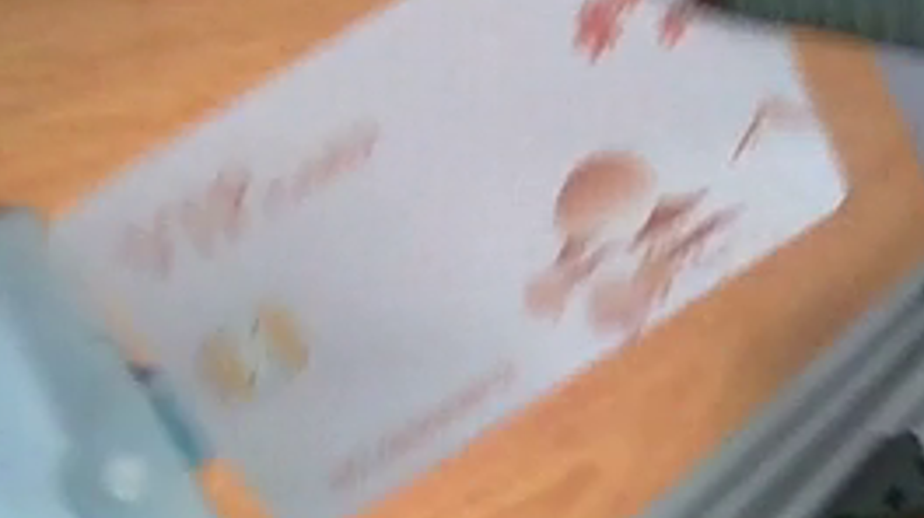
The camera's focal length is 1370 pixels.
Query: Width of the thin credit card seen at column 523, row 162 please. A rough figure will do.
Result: About 5 cm.
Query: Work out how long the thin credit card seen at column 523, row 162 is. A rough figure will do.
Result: Roughly 8 cm at its longest.
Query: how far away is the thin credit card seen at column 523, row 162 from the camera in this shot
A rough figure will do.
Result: The thin credit card seen at column 523, row 162 sits about 16 cm away.
